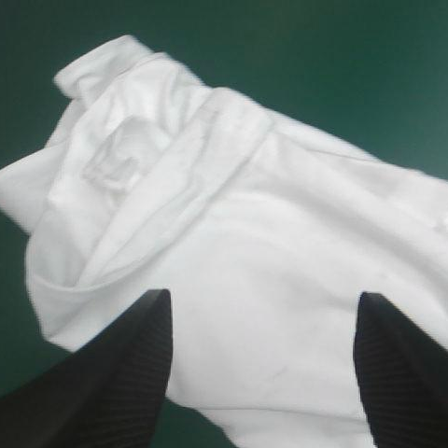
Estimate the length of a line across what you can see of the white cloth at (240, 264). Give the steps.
Physical size ≈ 17.3 cm
Endpoints: (181, 403), (302, 124)
Apparent size = √((302 − 181)² + (403 − 124)²) = 304 px
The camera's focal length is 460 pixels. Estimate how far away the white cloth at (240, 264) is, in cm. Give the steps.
Depth = focal length × physical size ÷ apparent size = 460 × 17.3 ÷ 304 = 26.2 cm
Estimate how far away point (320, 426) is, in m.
0.24
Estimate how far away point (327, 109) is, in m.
0.27
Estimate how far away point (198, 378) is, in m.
0.26
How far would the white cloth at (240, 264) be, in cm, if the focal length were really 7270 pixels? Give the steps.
Depth = focal length × physical size ÷ apparent size = 7270 × 17.3 ÷ 304 = 413.7 cm
